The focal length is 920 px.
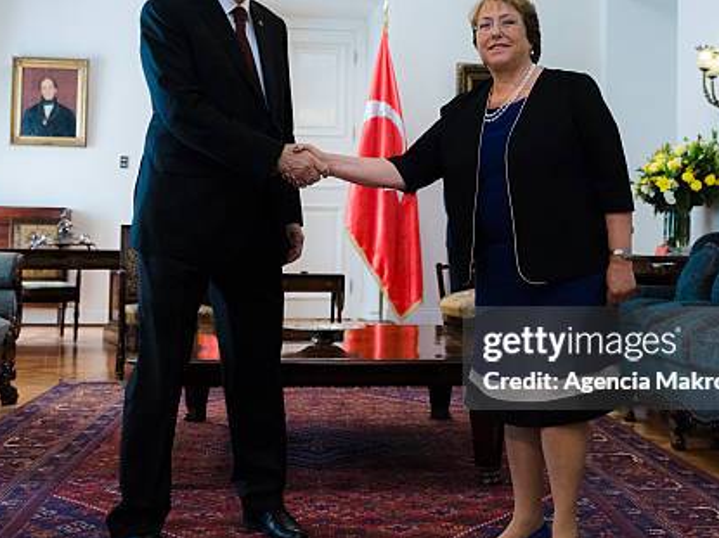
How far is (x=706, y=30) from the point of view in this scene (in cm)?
571

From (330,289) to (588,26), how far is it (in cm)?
346

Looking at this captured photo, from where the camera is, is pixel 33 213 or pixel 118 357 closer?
pixel 118 357

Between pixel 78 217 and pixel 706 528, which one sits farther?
pixel 78 217

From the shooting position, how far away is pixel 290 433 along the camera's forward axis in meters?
3.57

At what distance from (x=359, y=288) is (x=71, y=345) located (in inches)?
102

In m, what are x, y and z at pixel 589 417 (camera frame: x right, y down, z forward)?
(0.47, 0.30, 1.89)

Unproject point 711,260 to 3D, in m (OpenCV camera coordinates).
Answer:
(1.64, -0.04, 4.26)

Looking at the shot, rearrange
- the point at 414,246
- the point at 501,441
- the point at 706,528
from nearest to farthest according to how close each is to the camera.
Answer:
the point at 706,528 → the point at 501,441 → the point at 414,246

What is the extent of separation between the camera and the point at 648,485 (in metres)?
2.78

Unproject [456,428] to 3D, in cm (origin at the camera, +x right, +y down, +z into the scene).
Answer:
(39, 64, 369)

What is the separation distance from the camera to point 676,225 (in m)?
5.49

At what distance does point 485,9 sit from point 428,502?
1.36 m

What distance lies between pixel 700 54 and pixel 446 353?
318cm

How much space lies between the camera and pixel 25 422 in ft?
11.9

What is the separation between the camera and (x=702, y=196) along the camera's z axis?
5.38 metres

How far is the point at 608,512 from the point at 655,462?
0.72 meters

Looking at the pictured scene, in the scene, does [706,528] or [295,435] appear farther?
[295,435]

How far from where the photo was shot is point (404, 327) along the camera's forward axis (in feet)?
13.3

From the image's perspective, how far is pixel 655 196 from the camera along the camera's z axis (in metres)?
5.48

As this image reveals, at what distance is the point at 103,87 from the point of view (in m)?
7.21

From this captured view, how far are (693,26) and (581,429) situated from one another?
4769mm

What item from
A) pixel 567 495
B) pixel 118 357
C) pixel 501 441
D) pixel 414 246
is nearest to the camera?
pixel 567 495
